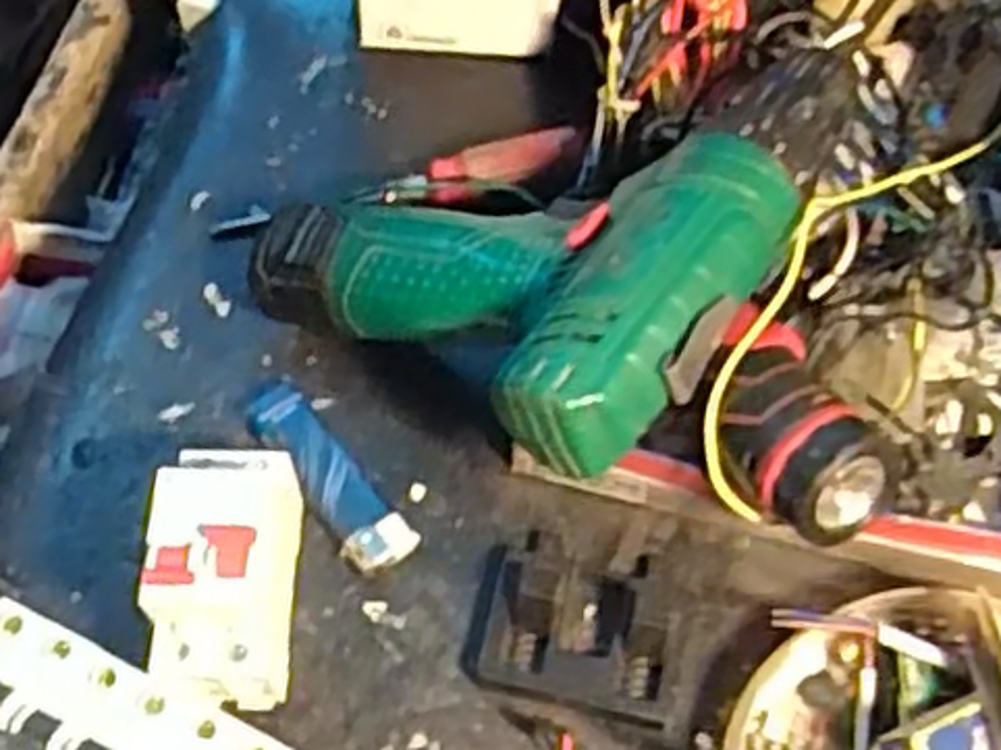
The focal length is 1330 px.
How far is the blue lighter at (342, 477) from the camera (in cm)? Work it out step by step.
Edges: (254, 391), (396, 564)
Actual span: about 8.2 cm
Span in the image = sqrt((396 - 254)^2 + (564 - 391)^2) = 224 px
Distance from the camera = focal length * actual span / span in the image = 1330 * 8.2 / 224 = 48.7 cm
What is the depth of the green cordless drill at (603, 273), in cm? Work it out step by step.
Edges: (248, 274), (855, 87)
Actual span: about 23.1 cm
Span in the image = sqrt((855 - 248)^2 + (274 - 87)^2) = 635 px
Distance from the camera = focal length * actual span / span in the image = 1330 * 23.1 / 635 = 48.4 cm
